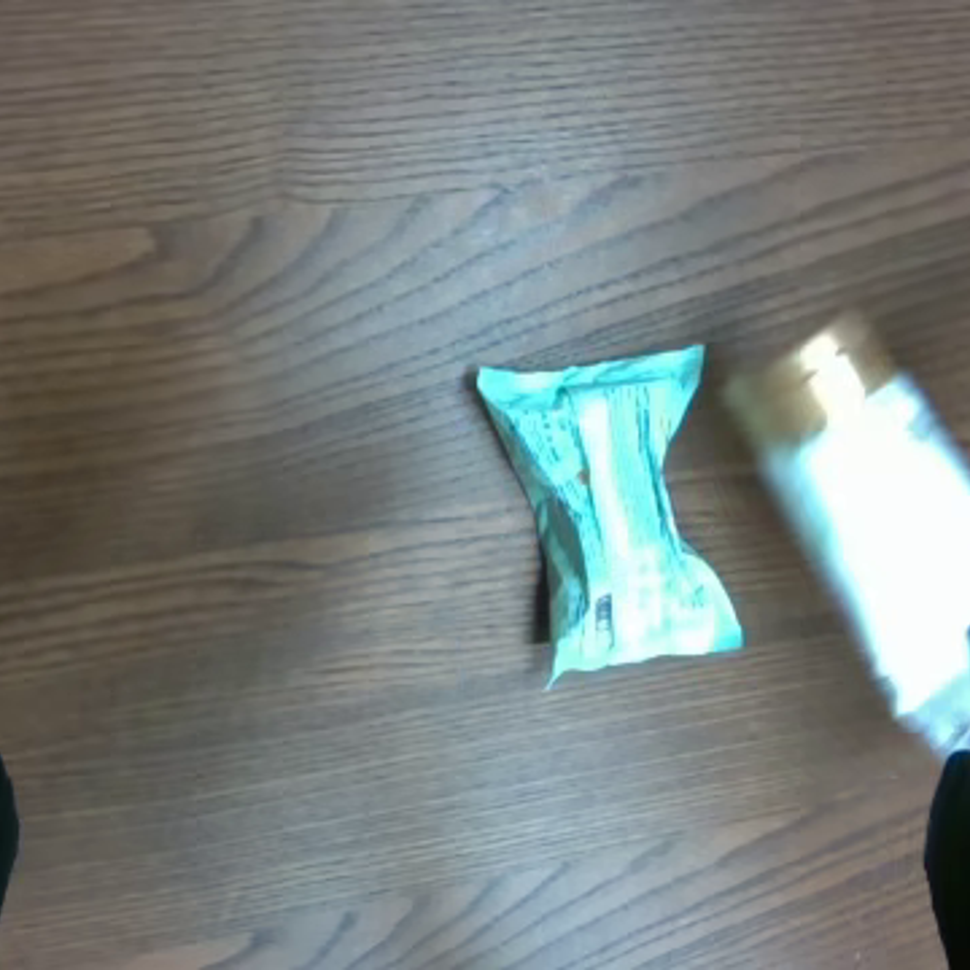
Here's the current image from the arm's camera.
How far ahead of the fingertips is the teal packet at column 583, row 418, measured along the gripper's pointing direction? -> 24.4 centimetres
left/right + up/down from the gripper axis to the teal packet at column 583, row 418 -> right by 4.8 centimetres, down by 5.2 centimetres
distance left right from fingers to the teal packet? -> right by 4.8 centimetres
